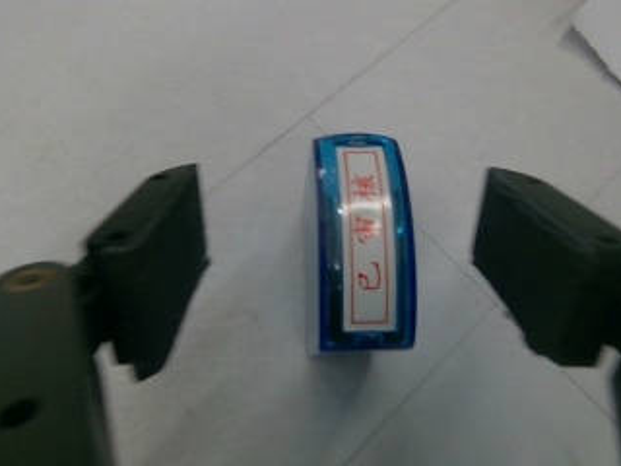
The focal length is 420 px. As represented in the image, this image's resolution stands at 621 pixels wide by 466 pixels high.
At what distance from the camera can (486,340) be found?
132 mm

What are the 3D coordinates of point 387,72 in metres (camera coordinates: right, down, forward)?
(0.029, -0.060, 0.159)

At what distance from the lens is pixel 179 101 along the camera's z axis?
6.02 inches

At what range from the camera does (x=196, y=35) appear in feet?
0.529

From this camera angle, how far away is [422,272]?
13.8 cm

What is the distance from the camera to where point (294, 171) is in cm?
14.6

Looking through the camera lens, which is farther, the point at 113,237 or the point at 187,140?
the point at 187,140

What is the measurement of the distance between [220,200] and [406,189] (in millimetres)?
76

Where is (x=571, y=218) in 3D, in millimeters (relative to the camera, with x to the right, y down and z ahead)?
(50, -3, 80)

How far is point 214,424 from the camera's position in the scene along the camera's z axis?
0.123m

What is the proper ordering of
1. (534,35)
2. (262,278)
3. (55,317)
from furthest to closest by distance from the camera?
(534,35) > (262,278) > (55,317)

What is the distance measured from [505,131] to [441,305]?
7.0 centimetres

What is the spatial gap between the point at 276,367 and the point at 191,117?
0.092 m

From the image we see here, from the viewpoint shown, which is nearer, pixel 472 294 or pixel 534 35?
pixel 472 294

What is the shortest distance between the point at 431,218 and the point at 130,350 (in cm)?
10.3

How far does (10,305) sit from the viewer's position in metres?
0.066

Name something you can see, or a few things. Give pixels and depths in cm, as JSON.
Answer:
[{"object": "blue stamp", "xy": [365, 251], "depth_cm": 8.2}]

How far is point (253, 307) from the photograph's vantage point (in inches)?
5.24
